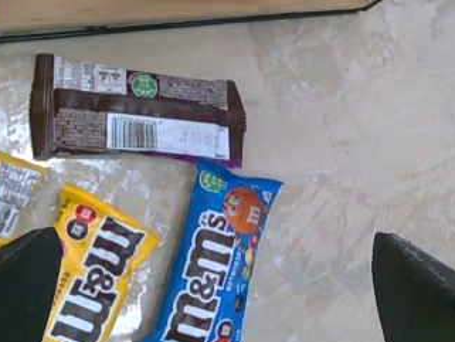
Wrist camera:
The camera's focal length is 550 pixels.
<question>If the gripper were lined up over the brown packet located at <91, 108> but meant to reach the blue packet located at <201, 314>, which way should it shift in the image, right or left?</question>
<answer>right</answer>
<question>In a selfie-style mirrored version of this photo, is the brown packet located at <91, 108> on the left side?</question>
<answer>no</answer>
